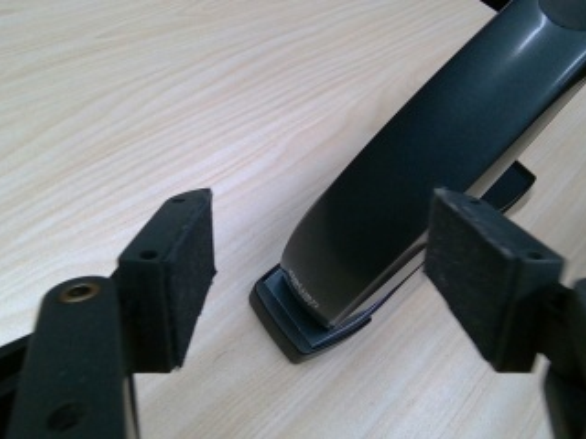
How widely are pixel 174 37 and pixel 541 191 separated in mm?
316

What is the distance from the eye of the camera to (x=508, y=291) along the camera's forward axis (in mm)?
74

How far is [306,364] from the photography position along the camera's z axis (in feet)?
0.66

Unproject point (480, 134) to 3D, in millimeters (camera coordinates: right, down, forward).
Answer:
(60, -27, 125)

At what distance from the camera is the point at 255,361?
197mm

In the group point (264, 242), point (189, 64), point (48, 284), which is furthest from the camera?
point (189, 64)

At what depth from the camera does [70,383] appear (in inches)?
2.15

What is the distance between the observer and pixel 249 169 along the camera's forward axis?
0.26 metres

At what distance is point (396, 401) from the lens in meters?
0.20

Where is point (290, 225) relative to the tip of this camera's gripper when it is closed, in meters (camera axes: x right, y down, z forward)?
(-0.012, 0.002, 0.133)

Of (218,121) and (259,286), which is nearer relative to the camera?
(259,286)

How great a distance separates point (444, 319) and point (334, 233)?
0.12m

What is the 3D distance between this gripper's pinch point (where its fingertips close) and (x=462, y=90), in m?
0.06

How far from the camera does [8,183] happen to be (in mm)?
223

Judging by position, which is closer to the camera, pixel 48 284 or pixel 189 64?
pixel 48 284

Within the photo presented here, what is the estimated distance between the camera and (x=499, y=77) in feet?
0.41

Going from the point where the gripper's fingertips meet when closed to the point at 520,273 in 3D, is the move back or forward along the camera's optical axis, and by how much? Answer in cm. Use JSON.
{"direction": "back", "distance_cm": 3.9}

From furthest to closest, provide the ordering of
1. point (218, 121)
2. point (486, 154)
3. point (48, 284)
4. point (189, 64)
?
point (189, 64)
point (218, 121)
point (48, 284)
point (486, 154)

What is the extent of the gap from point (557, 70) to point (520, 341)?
91 millimetres

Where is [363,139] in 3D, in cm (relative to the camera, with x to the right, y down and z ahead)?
(5.3, -6.0, 30.0)

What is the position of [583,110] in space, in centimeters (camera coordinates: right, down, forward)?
(28.7, -10.8, 38.8)

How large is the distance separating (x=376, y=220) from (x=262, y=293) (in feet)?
0.28

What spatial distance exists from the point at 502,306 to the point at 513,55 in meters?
0.09

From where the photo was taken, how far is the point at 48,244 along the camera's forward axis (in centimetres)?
20.8

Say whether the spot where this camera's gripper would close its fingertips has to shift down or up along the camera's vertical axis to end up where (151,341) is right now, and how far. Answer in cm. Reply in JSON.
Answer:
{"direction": "down", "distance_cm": 2.2}

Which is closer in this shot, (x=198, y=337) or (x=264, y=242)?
(x=198, y=337)

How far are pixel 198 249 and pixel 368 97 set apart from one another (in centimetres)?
27.2
